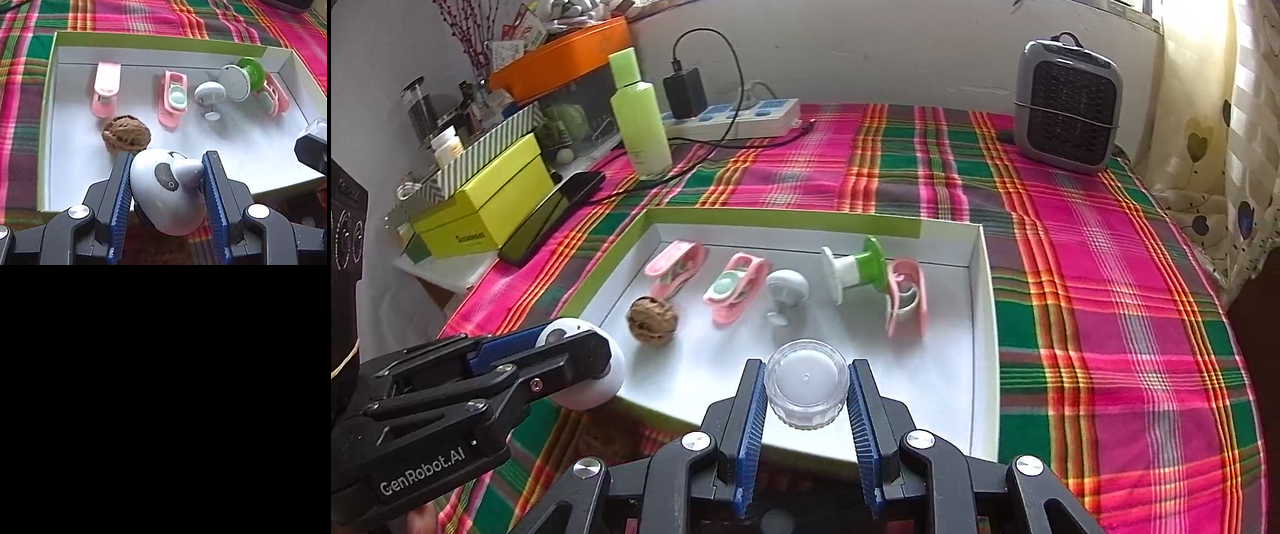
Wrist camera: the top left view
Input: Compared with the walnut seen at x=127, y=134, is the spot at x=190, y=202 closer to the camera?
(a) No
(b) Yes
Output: b
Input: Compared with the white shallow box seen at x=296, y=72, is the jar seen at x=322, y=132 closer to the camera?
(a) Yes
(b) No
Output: a
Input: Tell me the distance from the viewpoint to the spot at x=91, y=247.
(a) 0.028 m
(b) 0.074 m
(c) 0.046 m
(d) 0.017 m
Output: b
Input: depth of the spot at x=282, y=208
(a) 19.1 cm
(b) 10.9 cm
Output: a
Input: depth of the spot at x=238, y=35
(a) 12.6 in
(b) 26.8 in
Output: a
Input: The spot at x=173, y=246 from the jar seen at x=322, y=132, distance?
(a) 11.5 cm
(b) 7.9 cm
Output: a
